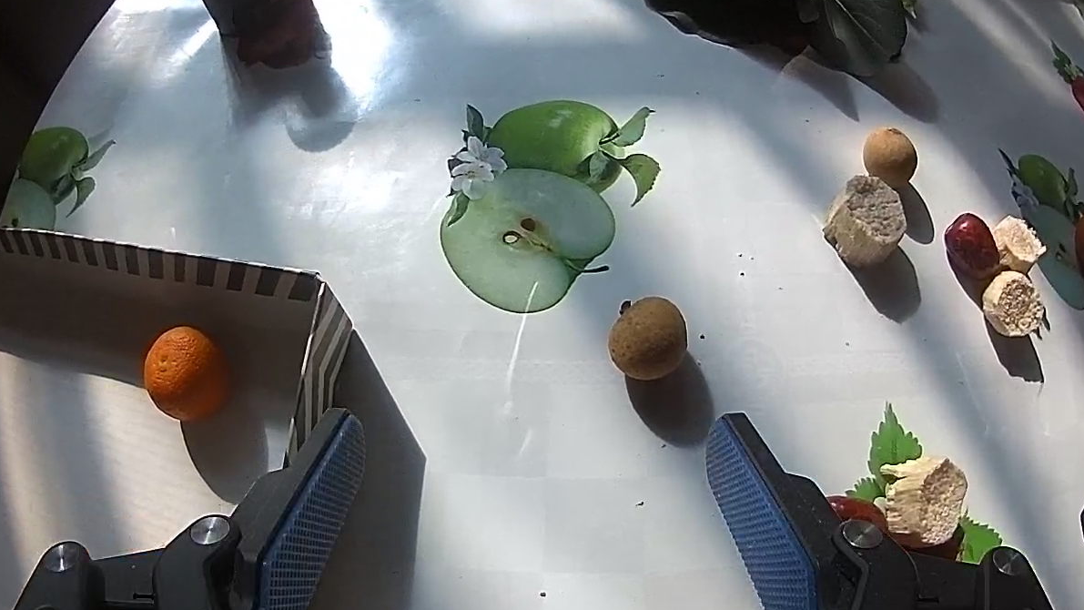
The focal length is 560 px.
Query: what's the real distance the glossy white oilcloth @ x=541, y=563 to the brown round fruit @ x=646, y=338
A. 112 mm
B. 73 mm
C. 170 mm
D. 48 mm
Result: B
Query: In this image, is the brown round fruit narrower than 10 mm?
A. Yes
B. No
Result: B
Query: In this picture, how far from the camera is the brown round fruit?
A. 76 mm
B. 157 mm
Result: B
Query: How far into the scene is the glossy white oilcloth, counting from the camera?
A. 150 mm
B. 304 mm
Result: A
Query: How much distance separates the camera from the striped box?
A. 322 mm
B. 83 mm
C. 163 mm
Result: C
